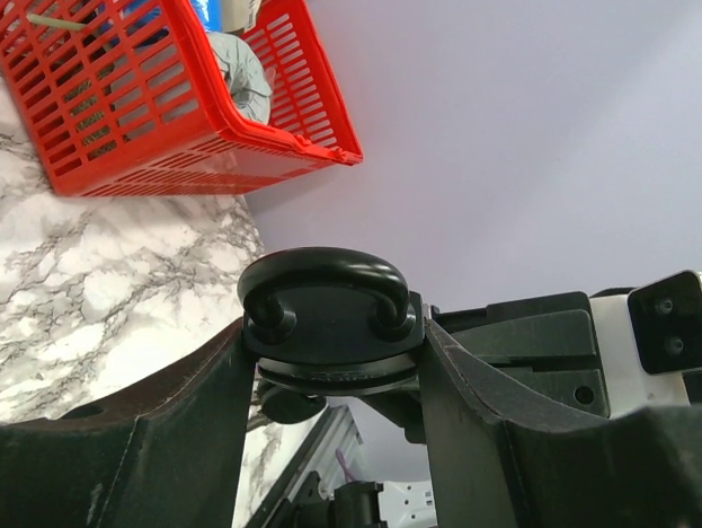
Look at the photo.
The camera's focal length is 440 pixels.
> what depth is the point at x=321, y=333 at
12.4 cm
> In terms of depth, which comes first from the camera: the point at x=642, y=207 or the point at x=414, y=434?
the point at x=414, y=434
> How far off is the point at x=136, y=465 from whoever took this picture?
6.7 cm
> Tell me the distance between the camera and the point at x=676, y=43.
65.8 cm
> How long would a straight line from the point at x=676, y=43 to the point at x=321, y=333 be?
81.1 cm
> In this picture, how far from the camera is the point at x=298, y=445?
72.1 cm
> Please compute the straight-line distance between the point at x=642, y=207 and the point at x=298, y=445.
67.9 cm
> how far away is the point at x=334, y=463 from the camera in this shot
80.8 cm
